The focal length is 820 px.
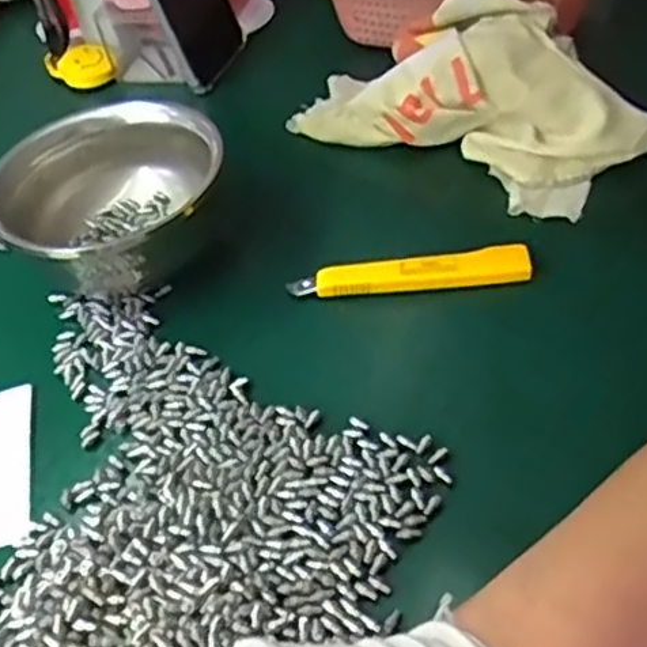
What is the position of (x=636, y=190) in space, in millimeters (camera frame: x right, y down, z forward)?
(183, -77, 473)

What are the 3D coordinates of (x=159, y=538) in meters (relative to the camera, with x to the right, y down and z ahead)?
(-0.069, 0.092, 0.355)

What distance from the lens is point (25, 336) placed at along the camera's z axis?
1.508ft

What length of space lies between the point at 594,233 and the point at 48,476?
1.044 feet

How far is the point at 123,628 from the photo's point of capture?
32.9cm

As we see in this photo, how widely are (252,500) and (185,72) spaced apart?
0.36m

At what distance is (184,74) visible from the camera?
611 millimetres

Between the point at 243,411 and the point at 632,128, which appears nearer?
the point at 243,411

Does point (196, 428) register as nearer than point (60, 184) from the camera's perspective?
Yes

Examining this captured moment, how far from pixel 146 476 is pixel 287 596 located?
92 millimetres

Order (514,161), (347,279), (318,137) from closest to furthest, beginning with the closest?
1. (347,279)
2. (514,161)
3. (318,137)

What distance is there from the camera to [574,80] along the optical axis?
18.50 inches

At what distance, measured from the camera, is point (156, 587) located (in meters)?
0.34

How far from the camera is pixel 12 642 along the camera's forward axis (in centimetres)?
32.6

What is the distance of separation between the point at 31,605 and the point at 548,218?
0.33 metres

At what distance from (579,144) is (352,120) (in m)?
0.14

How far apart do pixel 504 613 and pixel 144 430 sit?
0.21 m

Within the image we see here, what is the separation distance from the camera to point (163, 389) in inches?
16.37

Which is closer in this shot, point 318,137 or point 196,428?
point 196,428

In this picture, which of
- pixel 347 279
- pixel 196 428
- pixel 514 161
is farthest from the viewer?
pixel 514 161

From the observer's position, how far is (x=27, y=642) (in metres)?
0.33

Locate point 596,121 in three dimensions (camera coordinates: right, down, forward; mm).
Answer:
(158, -117, 471)

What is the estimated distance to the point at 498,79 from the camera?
0.48 metres
